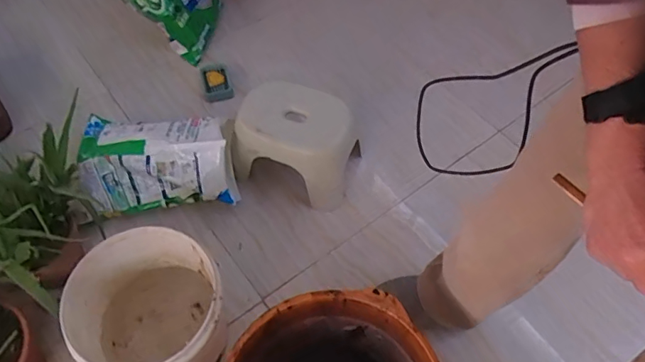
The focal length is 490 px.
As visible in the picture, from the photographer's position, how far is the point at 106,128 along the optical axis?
120.9cm

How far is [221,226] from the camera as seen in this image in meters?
1.208

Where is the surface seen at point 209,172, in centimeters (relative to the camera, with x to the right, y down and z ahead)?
(-26.6, -1.9, 115.8)

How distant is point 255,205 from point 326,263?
0.233 m

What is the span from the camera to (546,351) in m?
1.044

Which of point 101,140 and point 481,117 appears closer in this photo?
point 101,140

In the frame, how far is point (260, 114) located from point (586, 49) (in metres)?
0.829

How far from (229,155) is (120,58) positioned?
57.1 cm

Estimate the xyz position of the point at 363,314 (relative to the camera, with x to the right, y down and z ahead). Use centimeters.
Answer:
(7.5, 24.5, 89.6)

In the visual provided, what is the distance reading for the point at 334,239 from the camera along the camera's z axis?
3.929 ft

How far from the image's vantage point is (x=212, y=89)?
1454mm

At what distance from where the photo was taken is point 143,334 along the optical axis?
3.391ft

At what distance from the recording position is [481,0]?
1858 mm

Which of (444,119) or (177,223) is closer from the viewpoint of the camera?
(177,223)

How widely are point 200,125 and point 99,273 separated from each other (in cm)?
44.1

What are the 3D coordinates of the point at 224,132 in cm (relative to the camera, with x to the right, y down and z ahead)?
(-24.7, -12.2, 123.0)

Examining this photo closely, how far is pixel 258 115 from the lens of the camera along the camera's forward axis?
3.773 ft

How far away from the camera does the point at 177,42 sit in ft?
4.952

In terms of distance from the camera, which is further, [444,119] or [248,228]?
[444,119]

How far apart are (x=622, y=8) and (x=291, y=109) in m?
0.850

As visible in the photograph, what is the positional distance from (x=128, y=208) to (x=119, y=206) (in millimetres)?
41

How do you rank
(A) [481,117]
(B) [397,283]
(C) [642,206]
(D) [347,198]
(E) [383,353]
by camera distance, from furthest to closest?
(A) [481,117] → (D) [347,198] → (B) [397,283] → (E) [383,353] → (C) [642,206]

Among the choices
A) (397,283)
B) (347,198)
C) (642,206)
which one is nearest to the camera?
(642,206)
